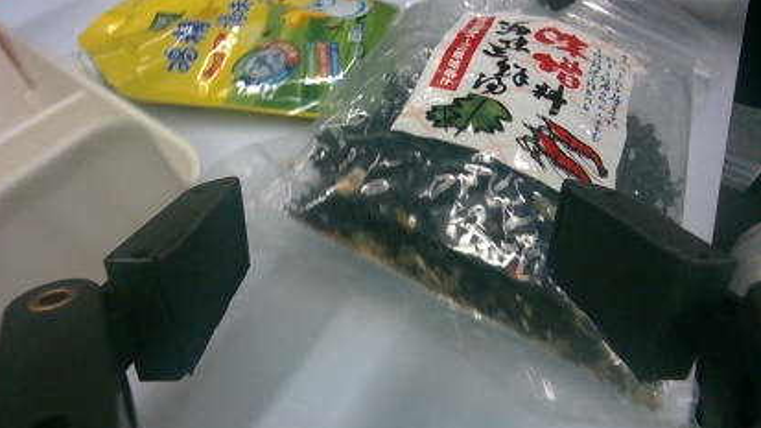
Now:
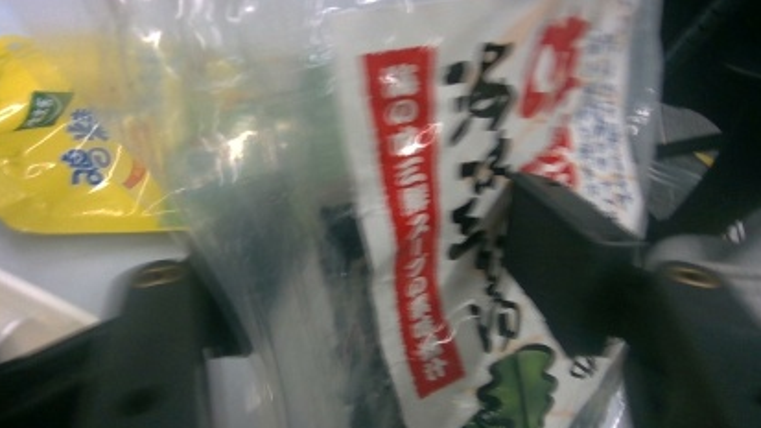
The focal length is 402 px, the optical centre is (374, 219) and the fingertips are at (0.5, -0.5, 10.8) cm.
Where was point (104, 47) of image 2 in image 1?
out of view
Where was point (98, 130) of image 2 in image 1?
[193, 36]
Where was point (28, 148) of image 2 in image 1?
[143, 44]
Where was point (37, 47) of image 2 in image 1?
out of view
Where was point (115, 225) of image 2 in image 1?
[189, 101]
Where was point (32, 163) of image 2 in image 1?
[144, 54]
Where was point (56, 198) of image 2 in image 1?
[154, 79]
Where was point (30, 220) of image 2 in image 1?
[134, 91]
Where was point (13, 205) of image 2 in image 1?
[125, 81]
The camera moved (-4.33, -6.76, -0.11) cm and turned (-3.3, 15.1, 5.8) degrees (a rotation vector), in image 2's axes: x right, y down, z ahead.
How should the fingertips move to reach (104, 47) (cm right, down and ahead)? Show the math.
In image 1: out of view, so can't triangulate
Depth: about 24.3 cm
Right of the camera: about -16.6 cm
Down from the camera: about -10.6 cm
Offset = (right, down, depth) - fingertips = (-16.6, -10.6, 24.3) - (0.5, -0.5, 10.8) = (-17.1, -10.1, 13.5) cm
If I closed now, would that point be between the fingertips? no
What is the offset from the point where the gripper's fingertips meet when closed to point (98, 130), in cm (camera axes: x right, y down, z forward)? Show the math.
In image 1: (193, 36)
Lens distortion: small
Corrected for the turn = (193, 36) rotated by (3.3, -15.1, -5.8) degrees = (11, -1)
Parallax in y = -1 - 130 = -131 px
Pixels from centre = -1 - 219 = -220 px
Depth = (focal length * move down - pixels from centre * move ahead) / parallax = (402 * (-6.76) - (-220) * (-0.11)) / (-131) = (-2717.52 - 24.2) / (-131) = -2741.72 / (-131) = 20.9 cm
Right of the camera: about -14.5 cm
Down from the camera: about -4.7 cm
Offset = (right, down, depth) - fingertips = (-14.5, -4.7, 20.9) - (0.5, -0.5, 10.8) = (-15.0, -4.2, 10.1) cm
If I closed now, would that point be between the fingertips? no
